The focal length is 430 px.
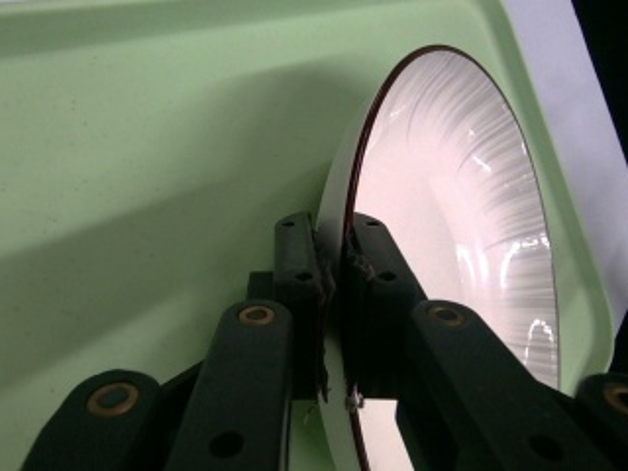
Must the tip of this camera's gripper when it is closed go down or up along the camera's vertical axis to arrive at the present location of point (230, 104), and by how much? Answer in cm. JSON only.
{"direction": "up", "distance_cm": 5.3}

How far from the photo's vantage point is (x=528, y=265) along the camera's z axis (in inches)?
8.61

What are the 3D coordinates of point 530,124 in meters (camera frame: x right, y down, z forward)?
(0.144, -0.074, 0.292)

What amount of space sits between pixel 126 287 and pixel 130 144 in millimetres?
42

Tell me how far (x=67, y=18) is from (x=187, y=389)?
0.10m

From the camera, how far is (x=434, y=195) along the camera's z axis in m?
0.20

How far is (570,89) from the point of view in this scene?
37.3 cm

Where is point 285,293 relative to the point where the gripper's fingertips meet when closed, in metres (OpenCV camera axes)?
(-0.008, 0.003, -0.034)

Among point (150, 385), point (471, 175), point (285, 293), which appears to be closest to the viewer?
point (150, 385)

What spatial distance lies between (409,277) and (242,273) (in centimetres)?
7.0

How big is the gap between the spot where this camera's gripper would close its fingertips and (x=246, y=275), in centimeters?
3.7

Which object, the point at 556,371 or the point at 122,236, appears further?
the point at 556,371

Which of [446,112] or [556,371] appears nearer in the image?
[446,112]

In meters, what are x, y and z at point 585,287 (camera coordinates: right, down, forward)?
(0.192, 0.037, 0.312)

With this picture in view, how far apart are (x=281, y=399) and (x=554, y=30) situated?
1.394ft

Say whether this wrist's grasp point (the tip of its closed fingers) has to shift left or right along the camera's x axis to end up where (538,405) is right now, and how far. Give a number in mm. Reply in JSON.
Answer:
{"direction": "right", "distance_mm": 25}

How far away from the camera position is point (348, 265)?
9.1cm

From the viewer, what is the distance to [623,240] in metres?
0.40

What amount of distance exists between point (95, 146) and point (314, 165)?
3.20 inches

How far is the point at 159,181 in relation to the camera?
126mm

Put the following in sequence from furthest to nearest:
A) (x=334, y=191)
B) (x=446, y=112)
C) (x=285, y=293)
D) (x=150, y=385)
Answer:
(x=446, y=112) > (x=334, y=191) > (x=285, y=293) > (x=150, y=385)

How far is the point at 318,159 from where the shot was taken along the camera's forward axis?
170 millimetres

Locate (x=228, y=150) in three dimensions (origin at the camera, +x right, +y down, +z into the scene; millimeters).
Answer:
(-29, -29, 143)

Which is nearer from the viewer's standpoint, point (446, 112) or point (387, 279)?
point (387, 279)

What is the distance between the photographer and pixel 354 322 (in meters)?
0.08

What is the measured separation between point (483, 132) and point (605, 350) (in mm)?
210

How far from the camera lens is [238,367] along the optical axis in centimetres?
6.0
